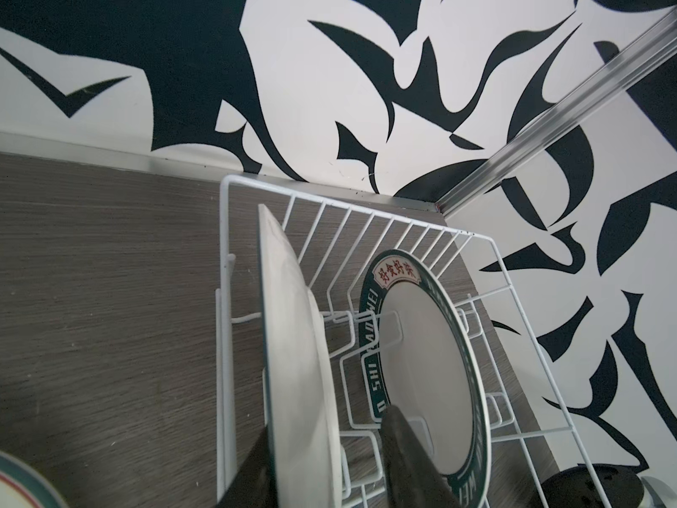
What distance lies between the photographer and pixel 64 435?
0.584ft

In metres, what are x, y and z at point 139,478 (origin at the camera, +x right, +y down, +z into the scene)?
(-0.129, 0.137, 0.186)

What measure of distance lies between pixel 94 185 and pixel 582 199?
639mm

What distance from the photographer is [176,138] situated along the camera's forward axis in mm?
307

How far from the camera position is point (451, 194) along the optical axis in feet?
1.971

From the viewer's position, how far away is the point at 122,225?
251mm

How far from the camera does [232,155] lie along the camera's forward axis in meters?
0.345

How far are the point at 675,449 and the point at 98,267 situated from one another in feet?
2.304

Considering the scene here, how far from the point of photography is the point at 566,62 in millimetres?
382

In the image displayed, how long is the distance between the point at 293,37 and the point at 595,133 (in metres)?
0.477

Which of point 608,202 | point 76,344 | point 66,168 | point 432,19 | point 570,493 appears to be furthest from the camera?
point 608,202

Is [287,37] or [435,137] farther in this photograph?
[435,137]

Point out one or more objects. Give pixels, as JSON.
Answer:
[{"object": "white wire dish rack", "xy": [224, 281]}]

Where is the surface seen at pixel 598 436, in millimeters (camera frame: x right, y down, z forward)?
(408, 267, 436)

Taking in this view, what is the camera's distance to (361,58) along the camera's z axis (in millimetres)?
294

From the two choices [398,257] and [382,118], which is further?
[382,118]

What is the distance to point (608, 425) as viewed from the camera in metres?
0.427

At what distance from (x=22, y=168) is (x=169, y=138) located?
0.114 m
